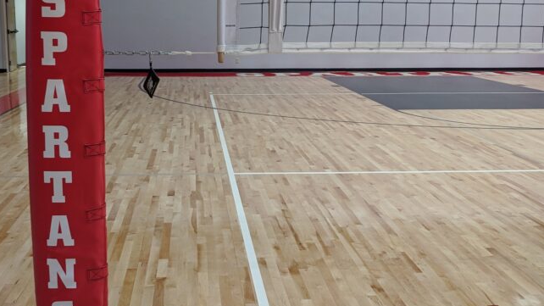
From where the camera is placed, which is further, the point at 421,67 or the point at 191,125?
the point at 421,67

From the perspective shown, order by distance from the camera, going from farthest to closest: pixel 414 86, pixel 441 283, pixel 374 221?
pixel 414 86 → pixel 374 221 → pixel 441 283

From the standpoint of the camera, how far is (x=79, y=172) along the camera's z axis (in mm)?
2480

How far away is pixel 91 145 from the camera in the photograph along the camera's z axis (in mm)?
2478

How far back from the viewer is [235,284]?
3.29 m

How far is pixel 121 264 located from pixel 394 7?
10593 mm

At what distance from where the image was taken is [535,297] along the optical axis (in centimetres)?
326

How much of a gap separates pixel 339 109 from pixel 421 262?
520 centimetres

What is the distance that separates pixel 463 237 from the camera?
4.04 m

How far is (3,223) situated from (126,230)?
0.80 metres

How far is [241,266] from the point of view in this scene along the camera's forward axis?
11.5 feet

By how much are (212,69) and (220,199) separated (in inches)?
345

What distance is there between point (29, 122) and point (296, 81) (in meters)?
9.49

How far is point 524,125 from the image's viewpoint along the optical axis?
7715 millimetres

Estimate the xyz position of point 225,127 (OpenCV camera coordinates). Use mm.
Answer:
(-532, -292, 7405)

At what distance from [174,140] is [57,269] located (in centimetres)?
419

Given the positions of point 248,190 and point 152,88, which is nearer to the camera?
point 248,190

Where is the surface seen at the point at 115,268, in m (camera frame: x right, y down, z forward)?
(-0.84, 0.61, 3.44)

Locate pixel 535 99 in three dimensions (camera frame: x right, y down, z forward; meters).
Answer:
(3.86, -0.79, 9.77)

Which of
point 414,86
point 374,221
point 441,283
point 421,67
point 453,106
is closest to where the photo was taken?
point 441,283

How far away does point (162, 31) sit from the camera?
41.5 ft

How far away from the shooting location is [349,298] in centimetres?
318

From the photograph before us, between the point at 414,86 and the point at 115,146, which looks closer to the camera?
the point at 115,146
